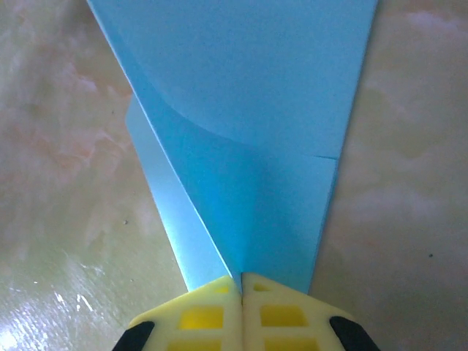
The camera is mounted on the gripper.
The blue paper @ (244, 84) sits 7.1 cm from the gripper's fingertips.
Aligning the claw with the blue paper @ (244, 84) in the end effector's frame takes 0.1 cm right and 5.9 cm up.
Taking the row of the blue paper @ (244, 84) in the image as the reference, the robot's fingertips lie below it.
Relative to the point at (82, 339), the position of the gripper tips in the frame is higher.
